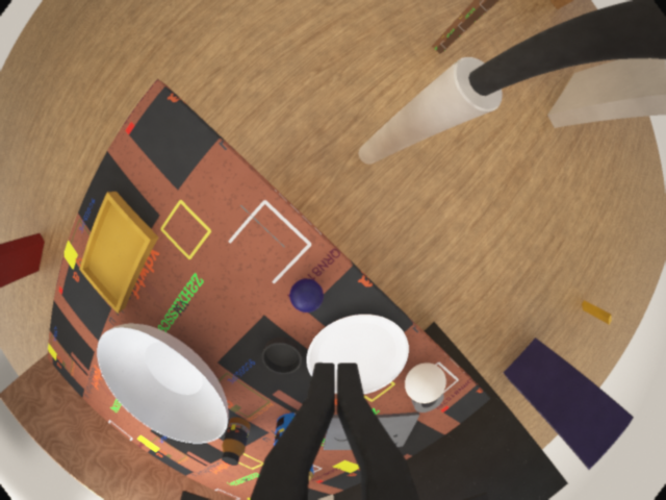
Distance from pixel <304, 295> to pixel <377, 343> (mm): 147
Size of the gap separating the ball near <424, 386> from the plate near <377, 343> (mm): 13
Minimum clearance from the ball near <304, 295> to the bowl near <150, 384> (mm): 154
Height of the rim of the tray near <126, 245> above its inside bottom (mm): 14
